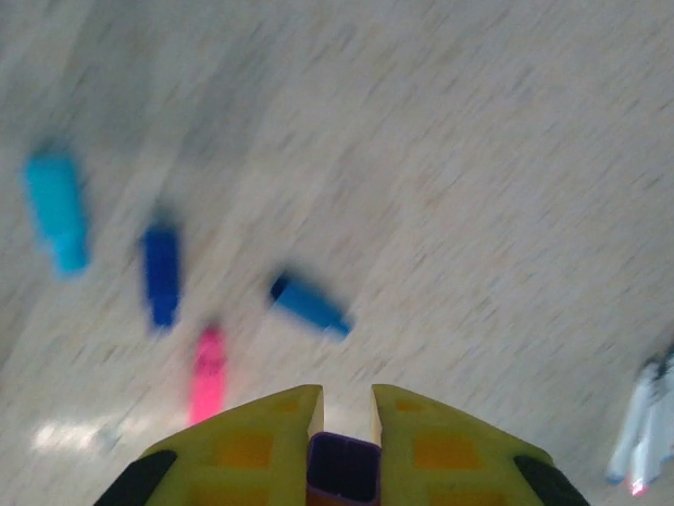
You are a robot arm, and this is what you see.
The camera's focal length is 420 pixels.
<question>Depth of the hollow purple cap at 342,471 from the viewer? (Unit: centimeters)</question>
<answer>7.4 cm</answer>
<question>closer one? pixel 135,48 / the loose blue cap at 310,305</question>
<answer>pixel 135,48</answer>
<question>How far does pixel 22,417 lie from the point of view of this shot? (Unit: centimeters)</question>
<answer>14.1 cm</answer>
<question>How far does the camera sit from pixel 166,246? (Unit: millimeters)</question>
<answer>134 mm</answer>
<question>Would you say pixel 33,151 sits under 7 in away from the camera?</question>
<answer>yes</answer>
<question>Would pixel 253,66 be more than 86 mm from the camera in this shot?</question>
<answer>yes</answer>
